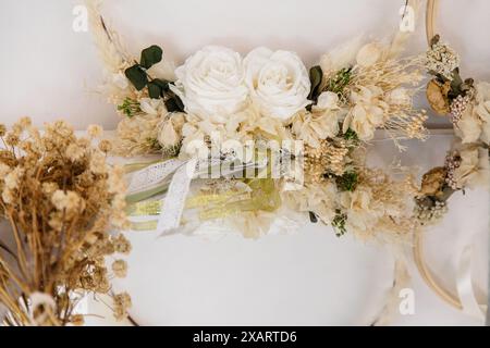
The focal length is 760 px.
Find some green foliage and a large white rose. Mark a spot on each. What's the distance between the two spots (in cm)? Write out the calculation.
Green foliage: pixel (151, 84), depth ≈ 60.2 cm
Large white rose: pixel (212, 84), depth ≈ 57.8 cm
Offset in the image plane ≈ 5.0 cm
Depth offset = 60.2 - 57.8 = 2.4 cm
Straight-line distance = √(offset in the image plane² + depth offset²) = √(5.0² + 2.4²) = 5.5 cm
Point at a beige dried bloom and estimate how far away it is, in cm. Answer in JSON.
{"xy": [66, 201], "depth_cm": 49.6}
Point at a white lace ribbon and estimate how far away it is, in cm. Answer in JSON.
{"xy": [152, 175], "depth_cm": 57.9}
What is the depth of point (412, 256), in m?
0.677
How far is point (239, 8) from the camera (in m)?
0.626
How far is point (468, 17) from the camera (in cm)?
63.7
